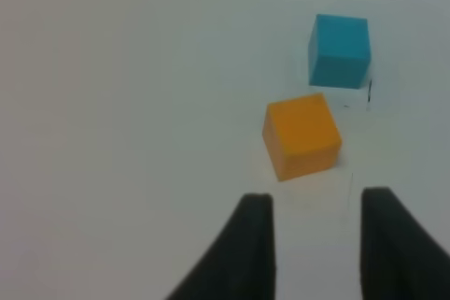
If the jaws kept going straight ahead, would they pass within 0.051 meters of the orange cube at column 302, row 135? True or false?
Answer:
False
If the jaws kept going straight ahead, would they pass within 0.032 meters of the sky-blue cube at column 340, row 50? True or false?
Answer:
False
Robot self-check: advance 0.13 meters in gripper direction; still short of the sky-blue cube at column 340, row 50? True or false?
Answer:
True
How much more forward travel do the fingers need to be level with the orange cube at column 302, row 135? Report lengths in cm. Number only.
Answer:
22.7
